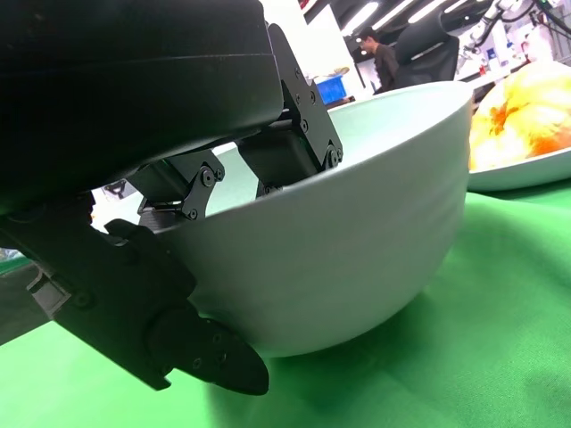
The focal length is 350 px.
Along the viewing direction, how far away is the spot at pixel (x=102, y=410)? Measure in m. 0.212 m
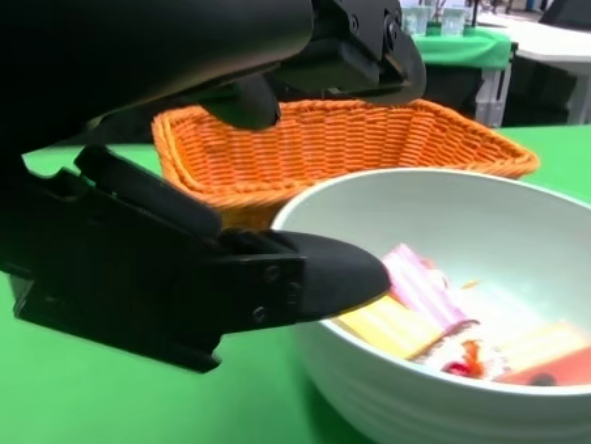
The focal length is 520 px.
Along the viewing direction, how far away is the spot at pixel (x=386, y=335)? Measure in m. 0.268 m
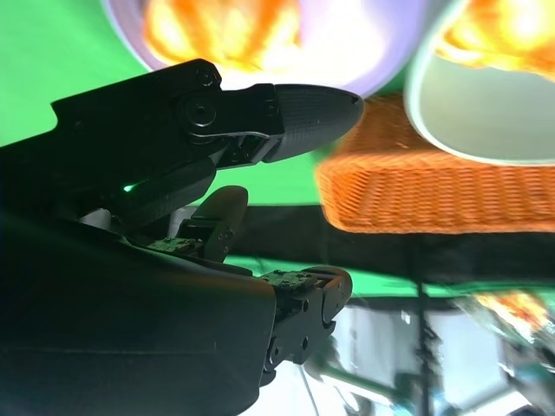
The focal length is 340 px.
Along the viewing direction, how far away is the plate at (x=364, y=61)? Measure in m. 0.257 m
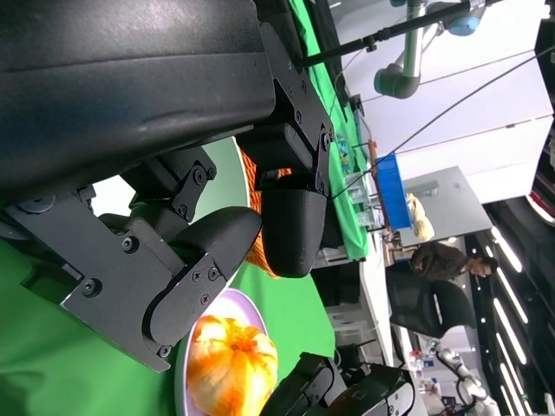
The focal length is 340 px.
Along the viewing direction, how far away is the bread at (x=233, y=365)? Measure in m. 0.336 m
